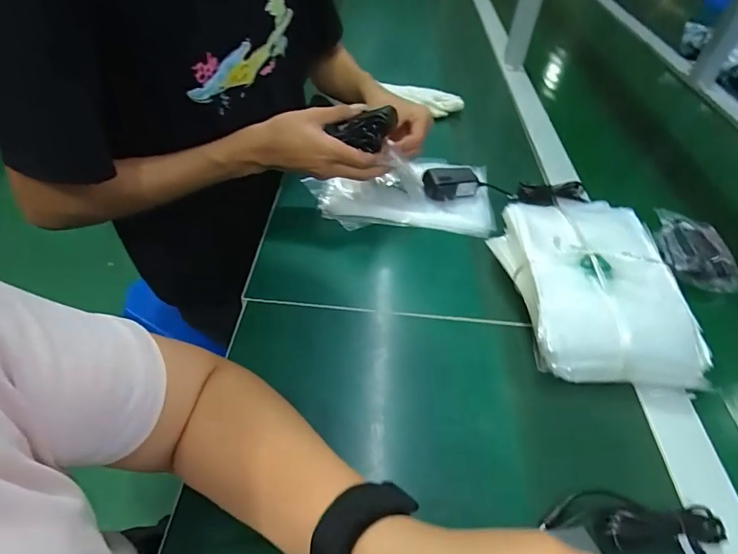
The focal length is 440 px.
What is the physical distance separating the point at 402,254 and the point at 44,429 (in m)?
0.41

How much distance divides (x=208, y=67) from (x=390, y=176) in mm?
278

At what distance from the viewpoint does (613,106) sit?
4.530 feet

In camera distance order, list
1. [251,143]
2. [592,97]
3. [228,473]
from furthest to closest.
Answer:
[592,97] > [251,143] > [228,473]

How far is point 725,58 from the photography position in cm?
102.5

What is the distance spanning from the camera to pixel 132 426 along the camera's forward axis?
24.9cm

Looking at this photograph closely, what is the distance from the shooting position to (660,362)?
16.76 inches

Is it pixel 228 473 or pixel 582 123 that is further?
pixel 582 123

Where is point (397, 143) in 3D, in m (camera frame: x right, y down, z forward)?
(0.037, -0.173, 0.568)

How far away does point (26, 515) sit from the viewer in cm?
18.2

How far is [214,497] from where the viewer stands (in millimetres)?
284

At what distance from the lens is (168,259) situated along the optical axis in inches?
26.31

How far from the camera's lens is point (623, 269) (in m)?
0.46

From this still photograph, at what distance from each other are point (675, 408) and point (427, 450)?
23.6 cm

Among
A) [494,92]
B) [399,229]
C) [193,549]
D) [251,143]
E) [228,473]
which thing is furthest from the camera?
[494,92]

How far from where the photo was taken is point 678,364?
0.42 m

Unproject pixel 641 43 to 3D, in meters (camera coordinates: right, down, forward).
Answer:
(0.747, -0.640, 1.208)

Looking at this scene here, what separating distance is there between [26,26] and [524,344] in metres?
0.54

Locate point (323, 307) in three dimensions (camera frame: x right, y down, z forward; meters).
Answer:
(-0.050, 0.033, 0.479)

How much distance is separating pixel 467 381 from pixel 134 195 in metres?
0.41

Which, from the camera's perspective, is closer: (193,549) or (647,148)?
(193,549)

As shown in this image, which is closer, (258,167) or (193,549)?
(193,549)

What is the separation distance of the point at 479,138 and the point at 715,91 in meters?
0.56
